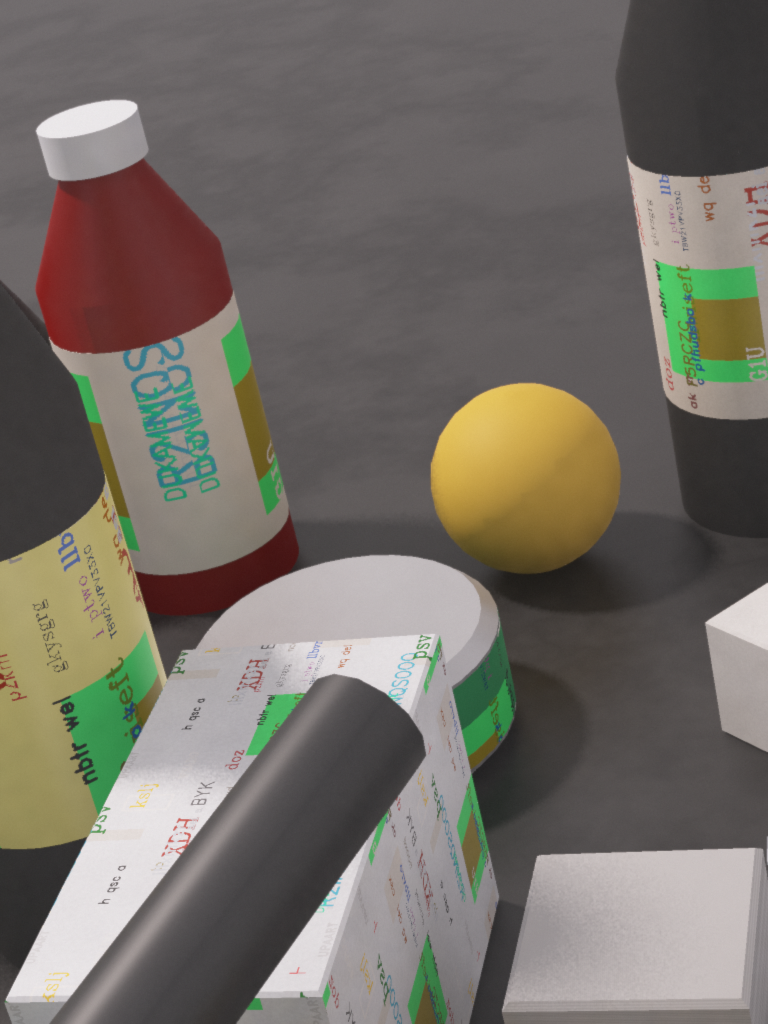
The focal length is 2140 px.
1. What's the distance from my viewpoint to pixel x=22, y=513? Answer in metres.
about 0.466 m
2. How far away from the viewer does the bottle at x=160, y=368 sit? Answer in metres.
about 0.628 m
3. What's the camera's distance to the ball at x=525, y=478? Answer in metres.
about 0.612 m
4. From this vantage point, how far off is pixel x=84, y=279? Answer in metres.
about 0.620 m
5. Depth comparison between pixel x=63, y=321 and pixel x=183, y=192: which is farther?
pixel x=183, y=192
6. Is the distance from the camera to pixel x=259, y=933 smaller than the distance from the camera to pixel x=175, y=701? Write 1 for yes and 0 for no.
1
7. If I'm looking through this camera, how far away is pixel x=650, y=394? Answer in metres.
about 0.737 m
